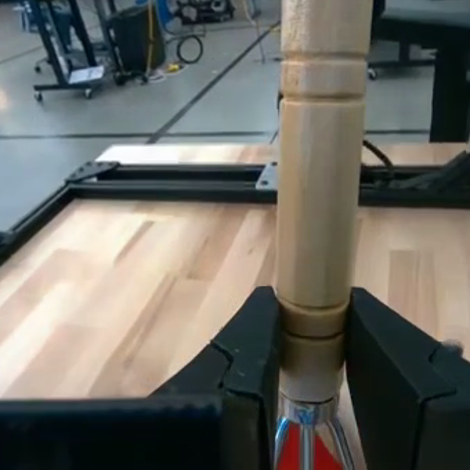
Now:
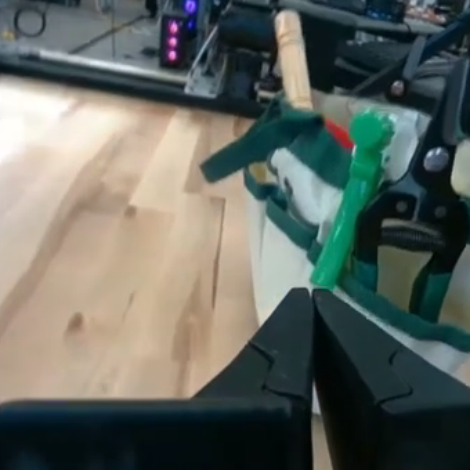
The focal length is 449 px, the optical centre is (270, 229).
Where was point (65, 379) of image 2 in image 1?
out of view
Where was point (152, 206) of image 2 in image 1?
hidden
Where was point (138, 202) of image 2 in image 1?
hidden
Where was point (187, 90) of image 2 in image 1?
[258, 183]
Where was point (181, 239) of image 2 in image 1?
out of view
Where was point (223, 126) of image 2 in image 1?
hidden
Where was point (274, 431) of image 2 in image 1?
on the gripper
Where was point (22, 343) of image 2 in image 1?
out of view
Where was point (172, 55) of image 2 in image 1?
hidden
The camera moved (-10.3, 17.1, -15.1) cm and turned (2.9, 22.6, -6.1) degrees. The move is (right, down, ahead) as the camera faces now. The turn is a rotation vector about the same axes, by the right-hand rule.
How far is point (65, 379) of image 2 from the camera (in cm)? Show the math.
In image 1: out of view, so can't triangulate
Depth by eye ~ 23.9 cm
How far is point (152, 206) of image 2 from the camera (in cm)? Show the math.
In image 1: hidden, so can't triangulate
Depth by eye ~ 41.2 cm
